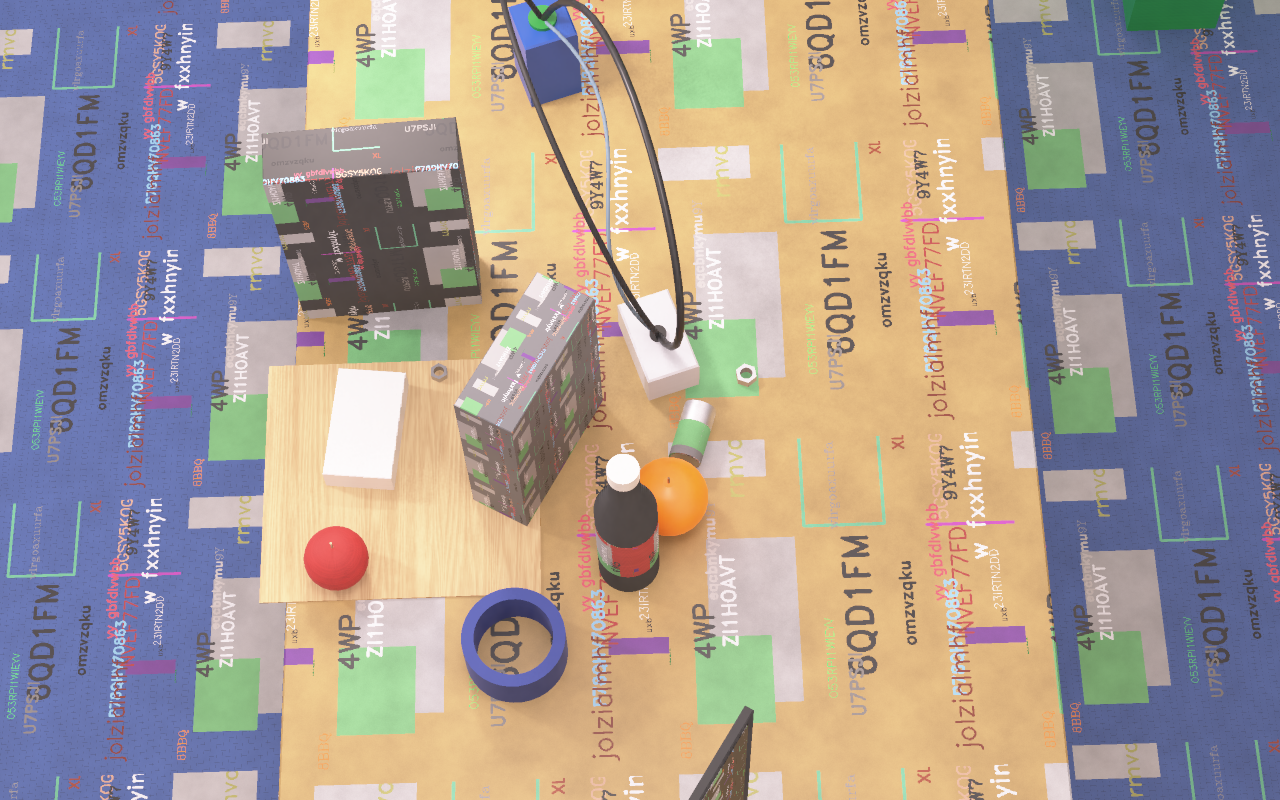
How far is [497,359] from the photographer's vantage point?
7.304ft

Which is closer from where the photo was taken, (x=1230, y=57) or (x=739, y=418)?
(x=739, y=418)

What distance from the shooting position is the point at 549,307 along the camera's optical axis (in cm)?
224.9

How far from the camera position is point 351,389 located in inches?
95.73

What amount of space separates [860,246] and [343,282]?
53.9 centimetres

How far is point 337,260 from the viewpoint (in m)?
2.396

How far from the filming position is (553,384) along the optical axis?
2251 mm

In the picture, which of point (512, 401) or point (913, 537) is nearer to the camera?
point (512, 401)

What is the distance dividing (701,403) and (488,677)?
14.03 inches

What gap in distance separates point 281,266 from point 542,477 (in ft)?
4.147

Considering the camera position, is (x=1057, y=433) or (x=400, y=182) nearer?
(x=400, y=182)

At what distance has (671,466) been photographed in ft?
7.704

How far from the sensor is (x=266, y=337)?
3.474 m

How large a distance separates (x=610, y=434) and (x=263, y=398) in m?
1.115

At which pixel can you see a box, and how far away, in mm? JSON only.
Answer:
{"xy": [530, 398], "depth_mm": 2209}

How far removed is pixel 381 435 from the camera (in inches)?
94.84

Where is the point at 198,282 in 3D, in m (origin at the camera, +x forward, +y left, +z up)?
(3.515, 0.643, 0.171)

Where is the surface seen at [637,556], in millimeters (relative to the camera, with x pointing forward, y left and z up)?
(2285, 2, -148)
